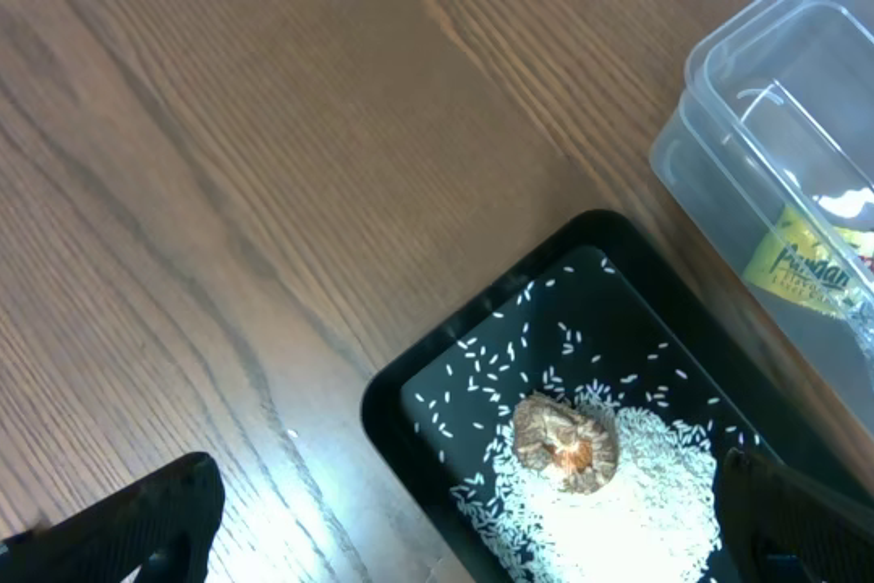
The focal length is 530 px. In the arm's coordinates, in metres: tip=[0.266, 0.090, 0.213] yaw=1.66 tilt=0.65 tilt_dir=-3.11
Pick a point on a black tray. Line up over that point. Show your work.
Black tray: at (654, 337)
Going straight down, the gripper lands at: (450, 419)
Gap right in the image ≈ 0.126 m
Gap up in the image ≈ 0.051 m
Image right, in the arm's axes = (cos(yaw), sin(yaw)) = (cos(1.66), sin(1.66)) = (-0.089, 0.996)
Image up, in the arm's axes = (-sin(yaw), cos(yaw)) = (-0.996, -0.089)
Move = gap right × image right + gap up × image up = 0.126 × (-0.089, 0.996) + 0.051 × (-0.996, -0.089) = (-0.062, 0.121) m
Target = tip + move = (0.266, 0.090) + (-0.062, 0.121) = (0.204, 0.211) m
Length of the move = √((-0.062)² + 0.121²) = 0.136 m
Lined up before the move (within 0.02 m)? 0.136 ≥ 0.02, so no
